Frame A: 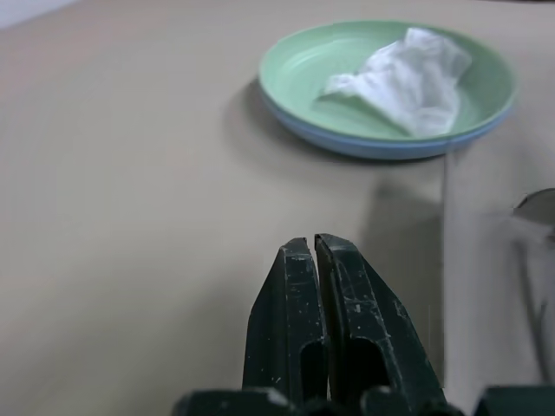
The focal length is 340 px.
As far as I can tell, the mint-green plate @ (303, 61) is 0.300 meters from the camera.
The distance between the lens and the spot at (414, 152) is 0.210 meters.
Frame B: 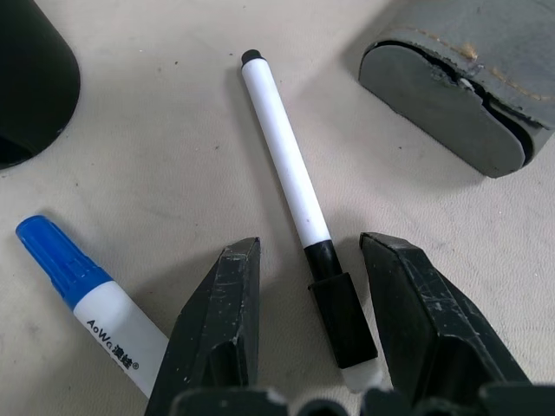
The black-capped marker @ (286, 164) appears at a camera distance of 0.110 meters.
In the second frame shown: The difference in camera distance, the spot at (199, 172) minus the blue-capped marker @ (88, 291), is 0.021 meters.
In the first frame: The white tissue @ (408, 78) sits 0.264 meters from the camera.
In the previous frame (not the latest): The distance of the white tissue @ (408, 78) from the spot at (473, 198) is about 0.122 meters.
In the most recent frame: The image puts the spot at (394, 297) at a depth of 0.086 meters.
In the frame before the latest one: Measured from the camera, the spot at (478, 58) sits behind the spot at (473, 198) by 0.069 meters.
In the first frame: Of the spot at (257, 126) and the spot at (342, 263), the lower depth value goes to the spot at (342, 263).
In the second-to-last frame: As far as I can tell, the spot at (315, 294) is 0.070 meters from the camera.
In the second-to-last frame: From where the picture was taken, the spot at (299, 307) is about 0.067 meters away.
